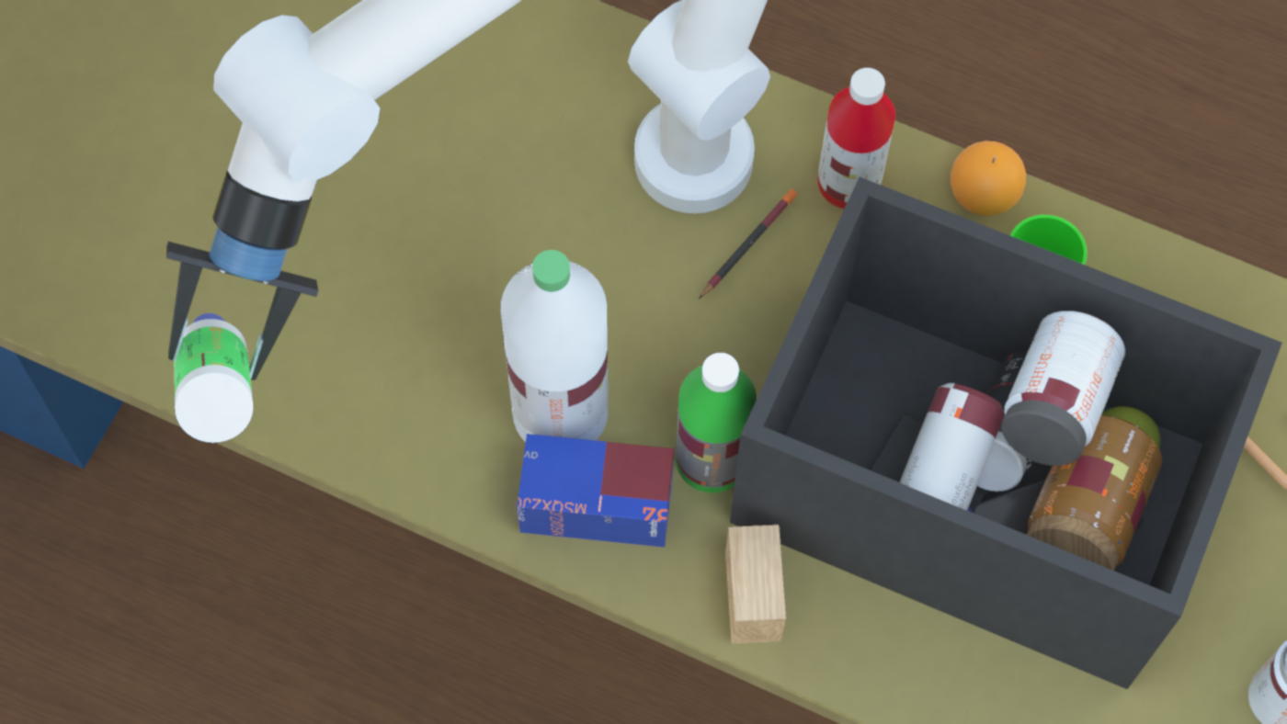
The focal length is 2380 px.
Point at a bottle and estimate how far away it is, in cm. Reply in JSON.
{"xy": [556, 349], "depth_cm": 195.6}
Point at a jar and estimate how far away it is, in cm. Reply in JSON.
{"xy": [953, 444], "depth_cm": 201.0}
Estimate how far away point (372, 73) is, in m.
1.791
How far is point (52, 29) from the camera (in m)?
2.345
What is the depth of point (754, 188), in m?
2.282
